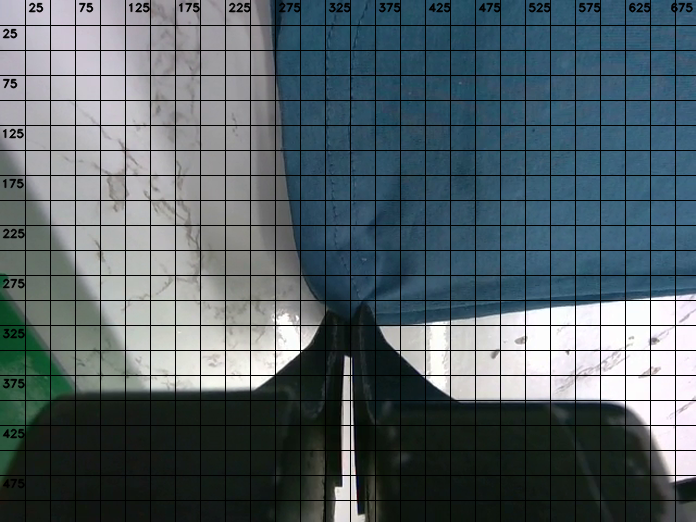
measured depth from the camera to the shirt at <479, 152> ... 126 mm.
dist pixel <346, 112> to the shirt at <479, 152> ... 42 mm.
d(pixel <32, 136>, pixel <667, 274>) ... 214 mm.
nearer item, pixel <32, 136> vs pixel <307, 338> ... Pixel <32, 136>.
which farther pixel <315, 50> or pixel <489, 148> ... Pixel <489, 148>.
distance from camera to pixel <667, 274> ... 166 mm.
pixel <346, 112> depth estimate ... 113 mm.
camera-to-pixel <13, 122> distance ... 99 mm.
